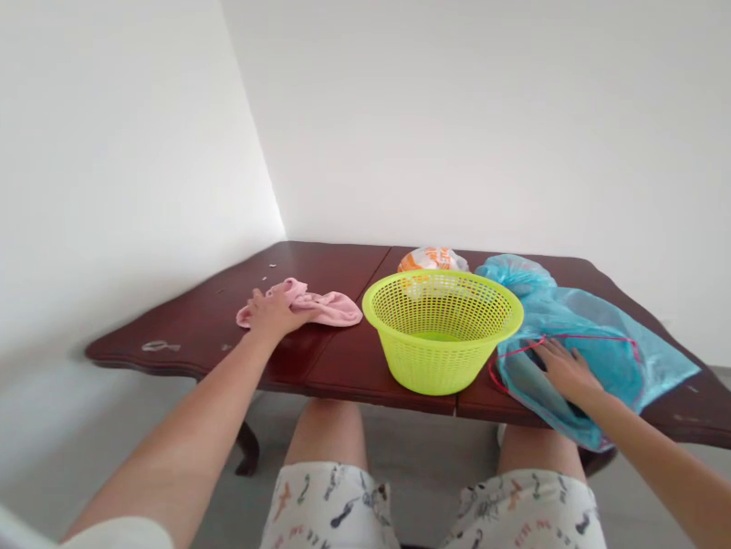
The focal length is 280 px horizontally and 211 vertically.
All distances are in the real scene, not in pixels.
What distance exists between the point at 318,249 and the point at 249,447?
3.194 feet

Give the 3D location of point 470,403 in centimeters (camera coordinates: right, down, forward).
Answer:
(19.2, 31.0, 50.4)

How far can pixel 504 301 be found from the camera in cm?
45.5

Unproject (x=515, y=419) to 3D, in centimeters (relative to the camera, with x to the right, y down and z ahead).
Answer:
(27.2, 34.9, 49.4)

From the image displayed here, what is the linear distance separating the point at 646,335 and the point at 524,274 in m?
0.312

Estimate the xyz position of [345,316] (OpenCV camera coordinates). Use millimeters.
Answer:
(-43, 139, 733)

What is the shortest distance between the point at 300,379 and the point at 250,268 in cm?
67.2

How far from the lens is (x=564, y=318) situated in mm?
538

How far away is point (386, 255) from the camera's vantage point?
3.989 feet

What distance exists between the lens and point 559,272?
3.210 feet

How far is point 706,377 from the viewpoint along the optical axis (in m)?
0.488

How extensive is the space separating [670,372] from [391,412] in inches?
42.48

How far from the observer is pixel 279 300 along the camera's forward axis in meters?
0.681

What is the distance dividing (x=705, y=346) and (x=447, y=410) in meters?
1.461

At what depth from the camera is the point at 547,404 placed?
1.508 ft

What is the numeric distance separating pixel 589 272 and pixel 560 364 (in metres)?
0.687

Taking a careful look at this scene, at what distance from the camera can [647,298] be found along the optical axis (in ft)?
3.631

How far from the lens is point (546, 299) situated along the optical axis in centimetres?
62.9
